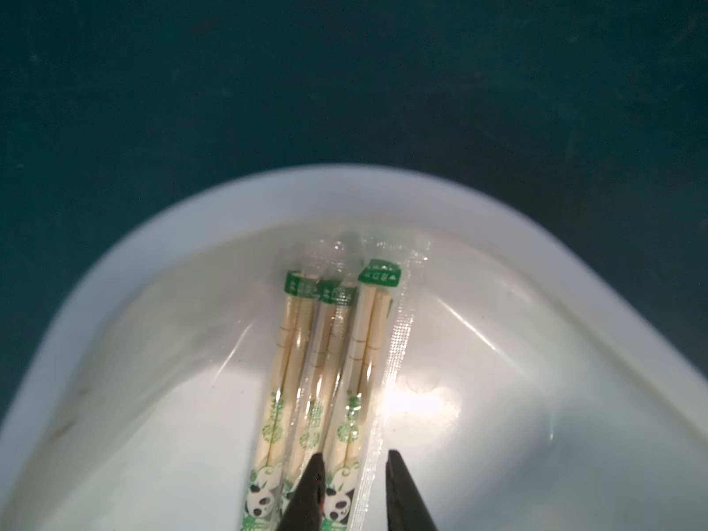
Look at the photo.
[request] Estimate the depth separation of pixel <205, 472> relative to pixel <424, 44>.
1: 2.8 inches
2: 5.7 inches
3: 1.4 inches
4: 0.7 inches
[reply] 3
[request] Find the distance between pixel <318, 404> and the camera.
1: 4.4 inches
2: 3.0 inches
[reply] 1
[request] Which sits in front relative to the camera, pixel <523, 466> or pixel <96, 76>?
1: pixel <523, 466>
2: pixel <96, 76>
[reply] 2
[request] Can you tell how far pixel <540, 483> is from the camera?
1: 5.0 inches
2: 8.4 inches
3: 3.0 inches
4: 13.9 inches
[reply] 1
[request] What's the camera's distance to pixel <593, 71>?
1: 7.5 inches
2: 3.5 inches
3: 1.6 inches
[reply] 2
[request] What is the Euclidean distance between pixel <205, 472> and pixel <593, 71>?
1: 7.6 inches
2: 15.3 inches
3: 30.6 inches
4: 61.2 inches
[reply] 1
